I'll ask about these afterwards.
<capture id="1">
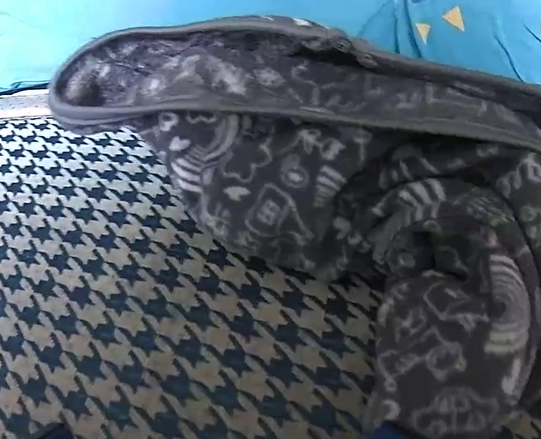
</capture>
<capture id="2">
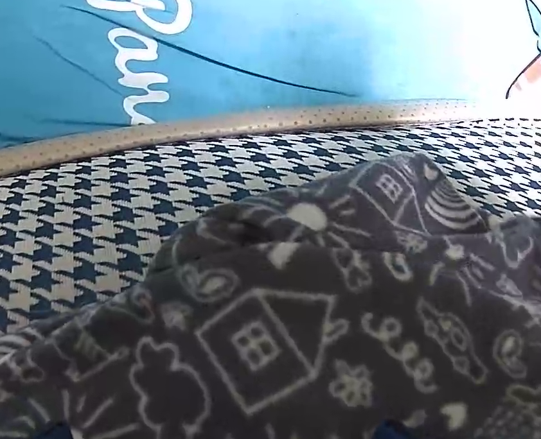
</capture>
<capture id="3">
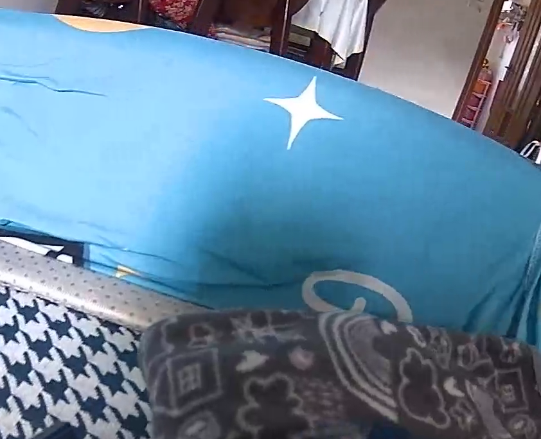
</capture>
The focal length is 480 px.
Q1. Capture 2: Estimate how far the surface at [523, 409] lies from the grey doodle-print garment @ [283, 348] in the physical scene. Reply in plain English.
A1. They're about 0.087 m apart.

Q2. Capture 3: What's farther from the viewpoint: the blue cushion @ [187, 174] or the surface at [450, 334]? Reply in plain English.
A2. Farther: the blue cushion @ [187, 174]

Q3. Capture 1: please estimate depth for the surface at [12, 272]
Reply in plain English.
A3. Depth: 0.272 m.

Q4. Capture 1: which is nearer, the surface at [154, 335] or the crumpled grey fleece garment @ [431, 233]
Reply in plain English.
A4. the crumpled grey fleece garment @ [431, 233]

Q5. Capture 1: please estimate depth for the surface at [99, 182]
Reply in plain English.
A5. The depth is 0.337 m.

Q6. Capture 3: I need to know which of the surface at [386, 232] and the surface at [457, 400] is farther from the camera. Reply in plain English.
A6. I think the surface at [386, 232].

